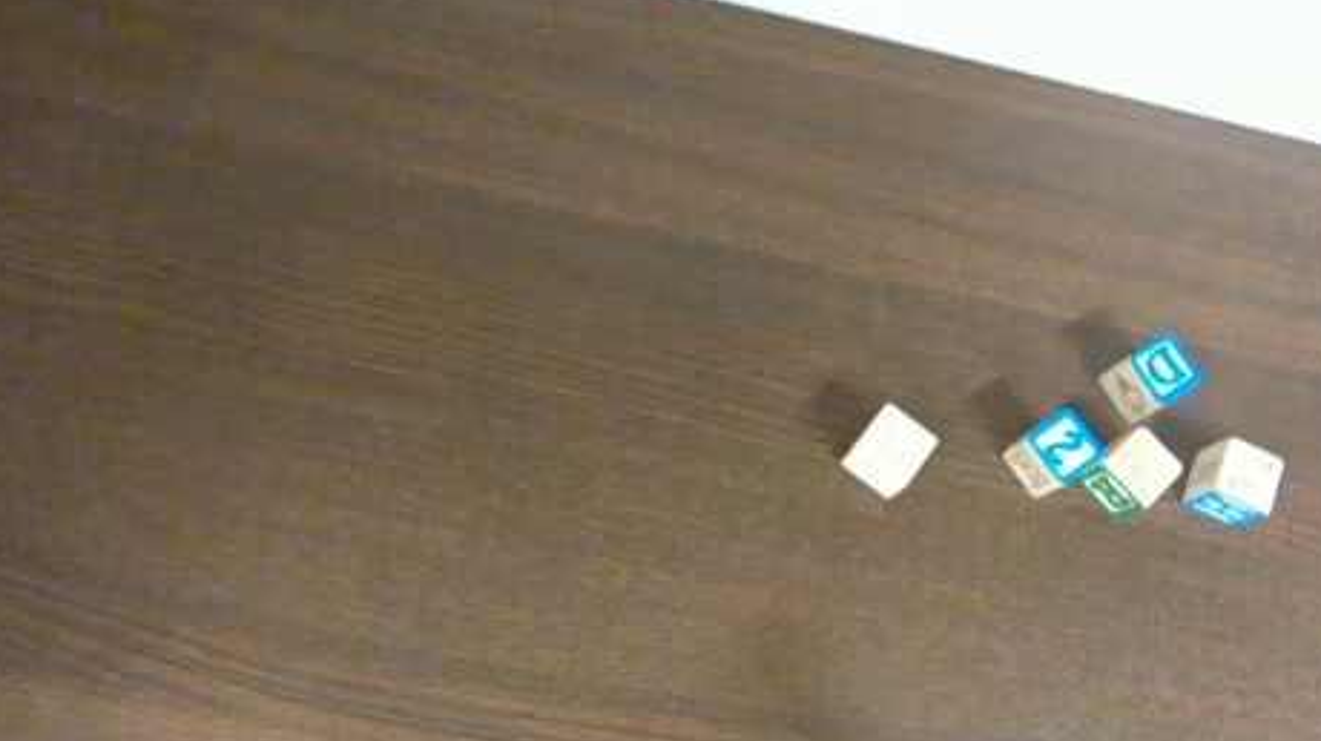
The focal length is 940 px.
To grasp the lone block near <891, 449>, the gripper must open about 3 cm.
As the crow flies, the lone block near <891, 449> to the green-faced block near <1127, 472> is 12 cm.
